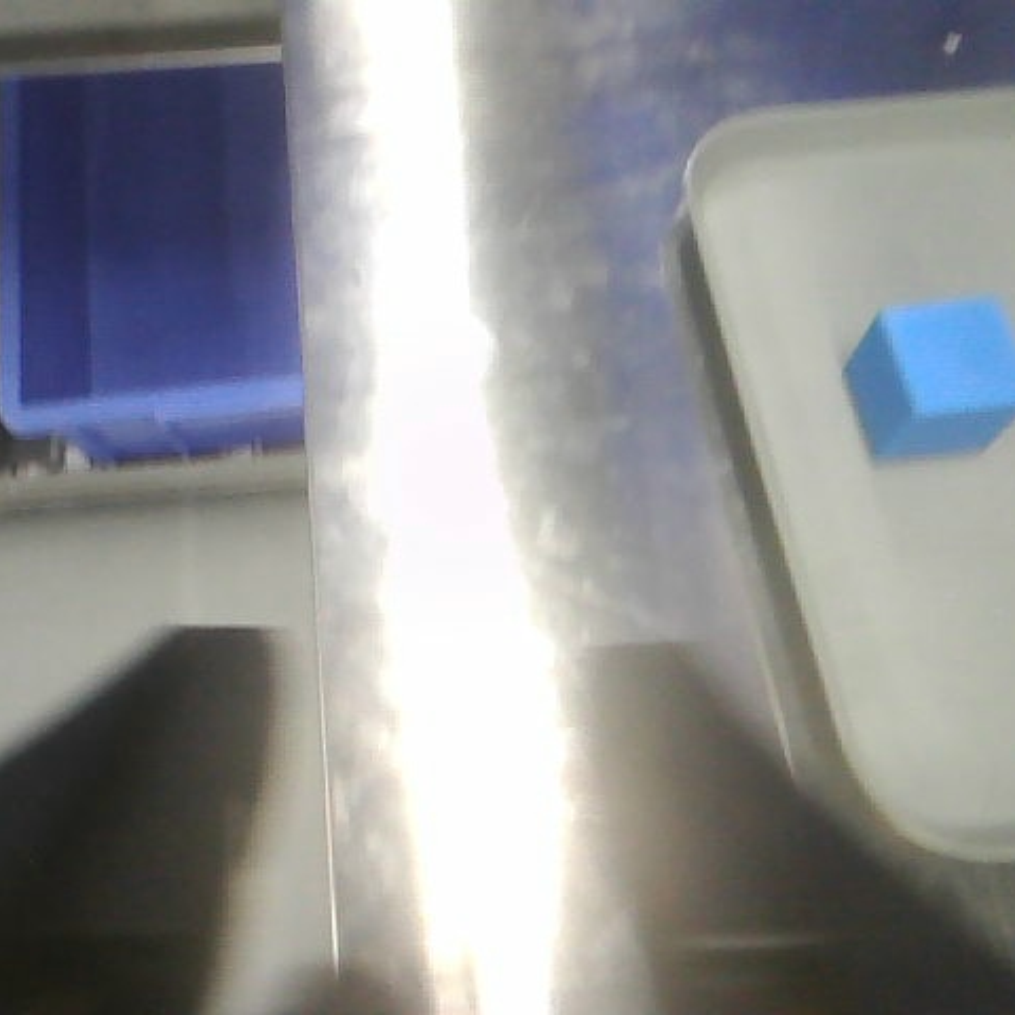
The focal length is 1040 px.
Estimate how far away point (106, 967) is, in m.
0.078
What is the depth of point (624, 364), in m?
0.335
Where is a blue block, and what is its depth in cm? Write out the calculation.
Pixel: (939, 379)
Opposite edges: (932, 302), (948, 454)
Span in the image = √((948 − 932)² + (454 − 302)²) = 153 px
Real span ≈ 4.4 cm
Distance = focal length × real span ÷ span in the image = 1040 × 4.4 ÷ 153 = 29.9 cm
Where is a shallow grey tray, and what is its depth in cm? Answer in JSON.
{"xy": [950, 576], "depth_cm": 30.1}
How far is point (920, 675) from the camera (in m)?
0.289
